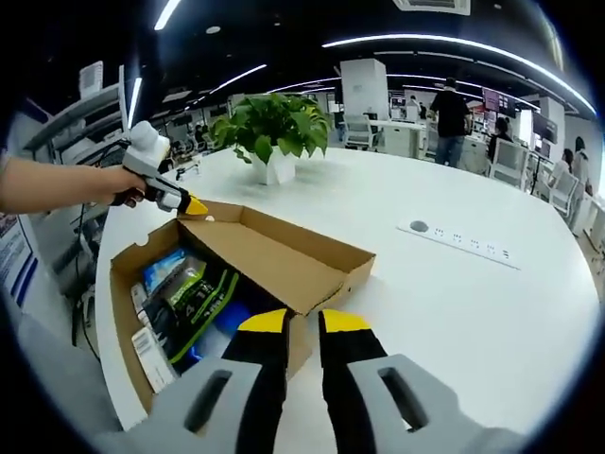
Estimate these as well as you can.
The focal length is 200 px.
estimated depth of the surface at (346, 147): 3.15 m
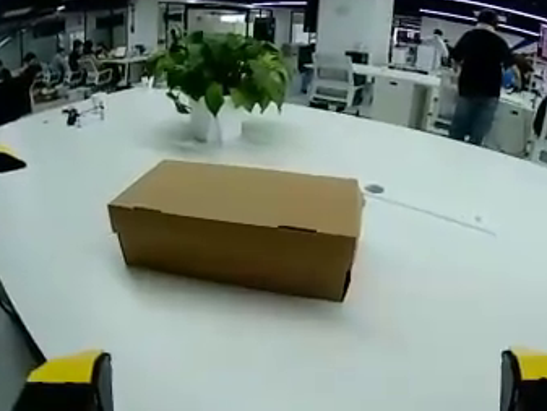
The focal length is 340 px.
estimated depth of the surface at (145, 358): 0.30 m
